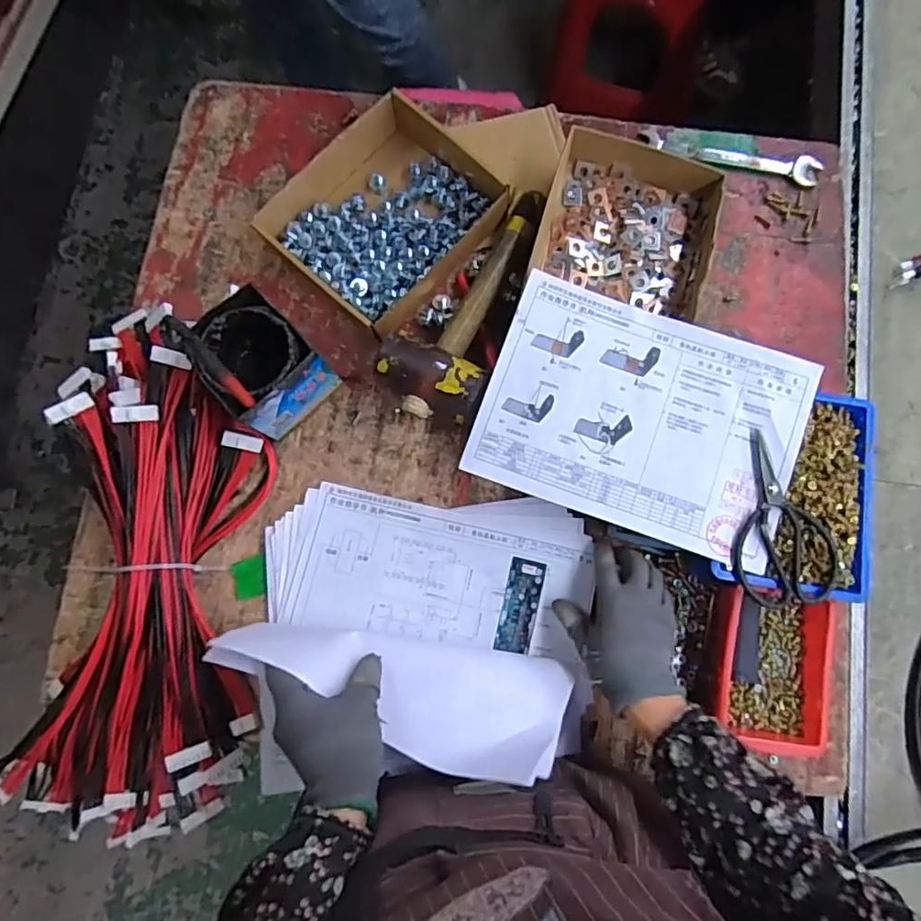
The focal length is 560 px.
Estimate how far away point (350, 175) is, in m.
0.59
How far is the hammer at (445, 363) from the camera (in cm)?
60.3
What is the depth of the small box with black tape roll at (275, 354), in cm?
55.3
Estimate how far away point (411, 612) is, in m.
0.45
